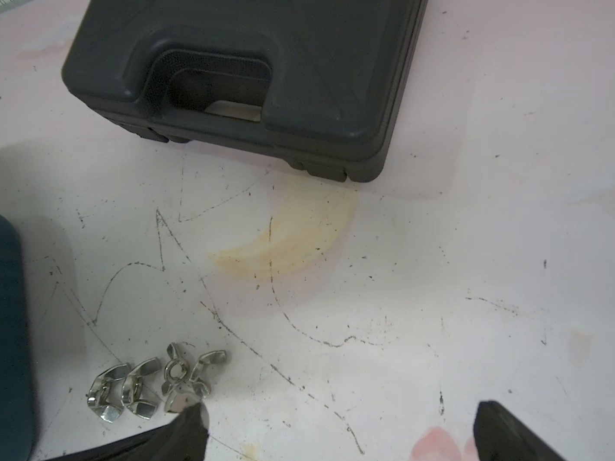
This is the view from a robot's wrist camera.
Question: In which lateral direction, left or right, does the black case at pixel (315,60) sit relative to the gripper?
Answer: Left.

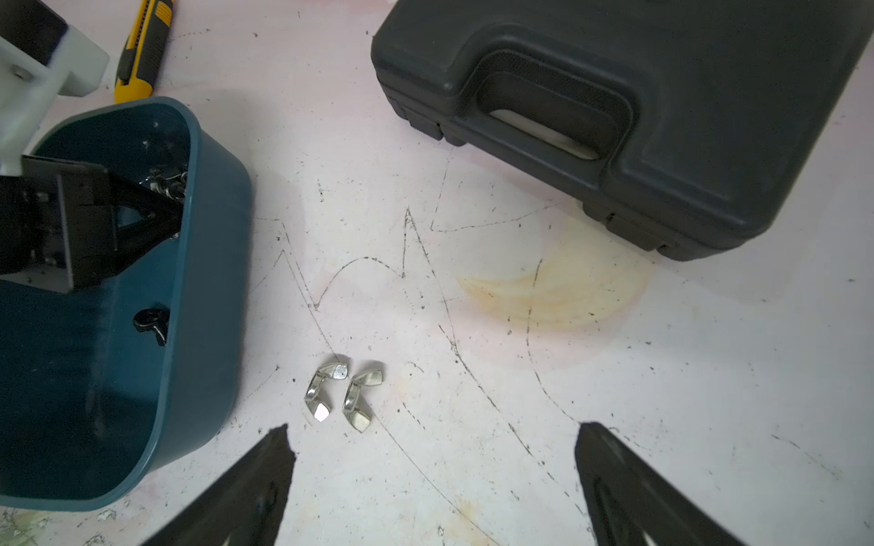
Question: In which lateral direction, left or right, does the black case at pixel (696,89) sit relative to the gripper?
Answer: Right.

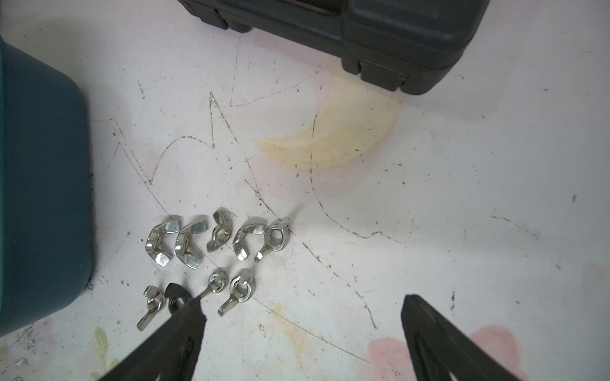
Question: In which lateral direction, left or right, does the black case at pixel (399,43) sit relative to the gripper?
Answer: Right.

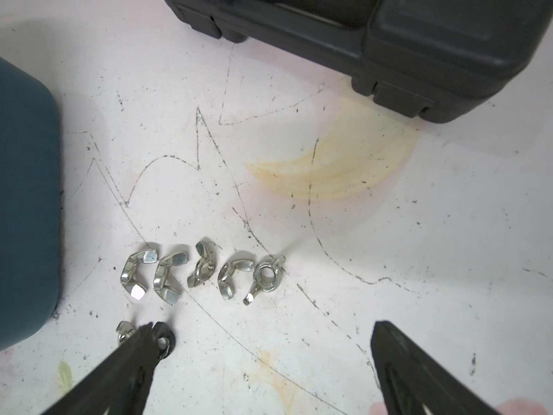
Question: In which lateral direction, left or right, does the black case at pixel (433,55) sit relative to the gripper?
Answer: Right.

